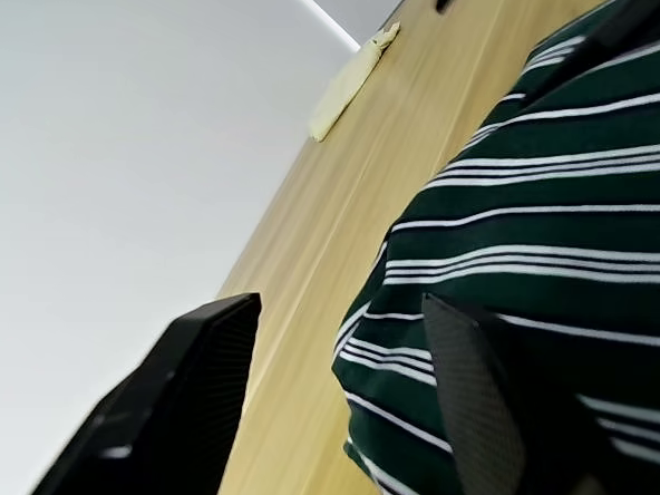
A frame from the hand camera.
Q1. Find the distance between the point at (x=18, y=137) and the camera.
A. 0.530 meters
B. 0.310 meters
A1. A

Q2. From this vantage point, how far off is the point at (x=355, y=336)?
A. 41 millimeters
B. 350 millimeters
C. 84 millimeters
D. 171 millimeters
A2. D

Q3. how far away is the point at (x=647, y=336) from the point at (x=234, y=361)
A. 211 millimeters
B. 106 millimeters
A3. B

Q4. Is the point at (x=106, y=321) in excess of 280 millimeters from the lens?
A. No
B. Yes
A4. B

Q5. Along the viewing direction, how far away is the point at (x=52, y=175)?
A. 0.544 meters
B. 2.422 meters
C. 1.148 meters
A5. A

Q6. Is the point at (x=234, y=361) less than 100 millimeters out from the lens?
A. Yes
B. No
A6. A

